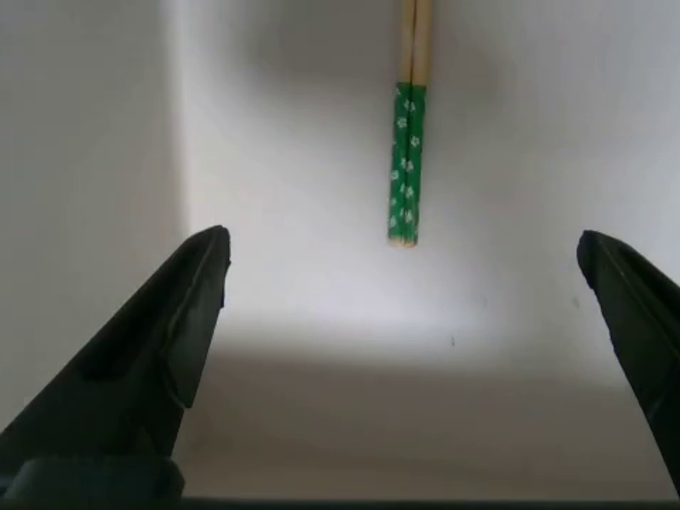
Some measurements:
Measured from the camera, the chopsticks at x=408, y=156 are 20 cm away.
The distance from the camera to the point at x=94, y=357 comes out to 8 cm.
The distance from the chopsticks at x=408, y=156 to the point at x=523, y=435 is 16 cm.
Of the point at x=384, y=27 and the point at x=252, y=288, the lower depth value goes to the point at x=384, y=27.
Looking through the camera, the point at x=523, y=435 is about 24 cm away.
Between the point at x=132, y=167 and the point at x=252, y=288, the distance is 9 cm.
